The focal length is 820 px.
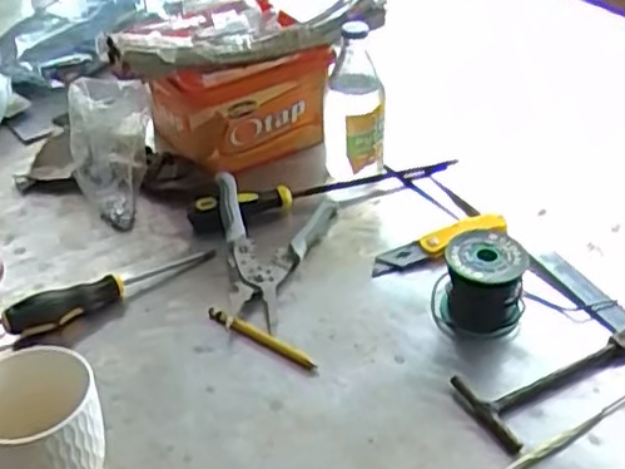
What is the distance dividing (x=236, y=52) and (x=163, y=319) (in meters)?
0.304

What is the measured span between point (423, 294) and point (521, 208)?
17.1cm

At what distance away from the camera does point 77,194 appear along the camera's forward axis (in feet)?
3.016

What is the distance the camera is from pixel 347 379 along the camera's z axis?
689 millimetres

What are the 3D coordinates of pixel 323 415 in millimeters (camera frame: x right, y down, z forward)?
(9, 145, 653)

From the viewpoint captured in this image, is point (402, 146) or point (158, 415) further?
point (402, 146)

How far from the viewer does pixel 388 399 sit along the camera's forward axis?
669 mm

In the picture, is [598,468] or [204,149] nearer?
[598,468]

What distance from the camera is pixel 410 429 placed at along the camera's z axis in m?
0.640

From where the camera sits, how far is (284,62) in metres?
0.894

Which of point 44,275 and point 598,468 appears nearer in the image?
point 598,468

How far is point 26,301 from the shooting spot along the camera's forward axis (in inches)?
28.74

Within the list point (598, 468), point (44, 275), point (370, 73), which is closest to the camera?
point (598, 468)

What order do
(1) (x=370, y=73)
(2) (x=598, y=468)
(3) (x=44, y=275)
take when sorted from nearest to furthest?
1. (2) (x=598, y=468)
2. (3) (x=44, y=275)
3. (1) (x=370, y=73)

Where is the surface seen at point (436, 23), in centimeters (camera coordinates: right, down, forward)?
(15.1, -25.6, 99.4)

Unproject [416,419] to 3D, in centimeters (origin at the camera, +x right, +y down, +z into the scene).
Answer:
(8.2, 14.6, 64.9)

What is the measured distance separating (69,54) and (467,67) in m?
0.553

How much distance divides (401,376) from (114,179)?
390mm

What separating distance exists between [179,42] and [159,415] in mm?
423

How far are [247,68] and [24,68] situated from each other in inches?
14.46

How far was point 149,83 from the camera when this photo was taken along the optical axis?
894 mm

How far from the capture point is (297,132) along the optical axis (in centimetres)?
95.1

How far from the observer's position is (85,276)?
78.2 centimetres
